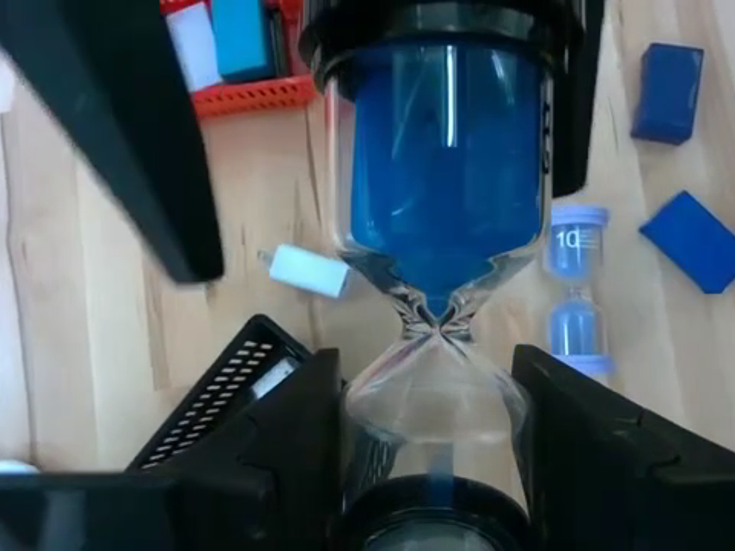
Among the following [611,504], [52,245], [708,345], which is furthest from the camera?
[52,245]

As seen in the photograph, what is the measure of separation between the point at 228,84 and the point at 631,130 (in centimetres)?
27.1

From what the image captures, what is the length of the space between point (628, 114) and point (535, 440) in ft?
1.024

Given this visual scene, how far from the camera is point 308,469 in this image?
74 mm

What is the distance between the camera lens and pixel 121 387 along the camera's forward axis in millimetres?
345

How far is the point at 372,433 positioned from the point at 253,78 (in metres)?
0.308

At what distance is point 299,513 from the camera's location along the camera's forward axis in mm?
70

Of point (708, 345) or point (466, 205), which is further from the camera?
point (708, 345)

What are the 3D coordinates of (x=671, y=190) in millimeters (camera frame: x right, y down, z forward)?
(202, -56, 321)

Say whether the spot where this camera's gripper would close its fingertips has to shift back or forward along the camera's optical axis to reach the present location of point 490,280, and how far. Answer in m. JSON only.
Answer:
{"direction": "back", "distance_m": 0.025}

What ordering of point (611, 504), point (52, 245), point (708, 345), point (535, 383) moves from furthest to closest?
point (52, 245) → point (708, 345) → point (535, 383) → point (611, 504)

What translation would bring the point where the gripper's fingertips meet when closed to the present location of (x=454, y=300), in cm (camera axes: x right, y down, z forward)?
(0.1, -1.6, -2.5)

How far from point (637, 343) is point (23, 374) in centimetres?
41.9

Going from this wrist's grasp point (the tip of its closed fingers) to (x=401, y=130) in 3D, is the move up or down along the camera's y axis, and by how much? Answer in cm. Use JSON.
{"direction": "up", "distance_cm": 4.3}

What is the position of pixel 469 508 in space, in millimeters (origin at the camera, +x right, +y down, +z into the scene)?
(14, 33, 69)

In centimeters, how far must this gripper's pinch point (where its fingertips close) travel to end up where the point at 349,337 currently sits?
22.7

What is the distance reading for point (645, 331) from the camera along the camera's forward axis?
314 mm

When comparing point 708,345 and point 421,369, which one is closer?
point 421,369

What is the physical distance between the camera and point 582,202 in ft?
1.068

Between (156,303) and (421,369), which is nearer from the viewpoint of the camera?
(421,369)

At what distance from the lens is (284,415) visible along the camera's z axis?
72mm

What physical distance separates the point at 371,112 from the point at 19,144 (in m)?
0.392

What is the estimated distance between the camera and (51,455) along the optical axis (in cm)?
34.5

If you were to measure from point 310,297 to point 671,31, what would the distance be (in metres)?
0.306

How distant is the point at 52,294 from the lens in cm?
35.6

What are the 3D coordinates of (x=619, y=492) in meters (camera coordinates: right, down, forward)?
(0.034, 0.029, 0.064)

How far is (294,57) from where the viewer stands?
1.141ft
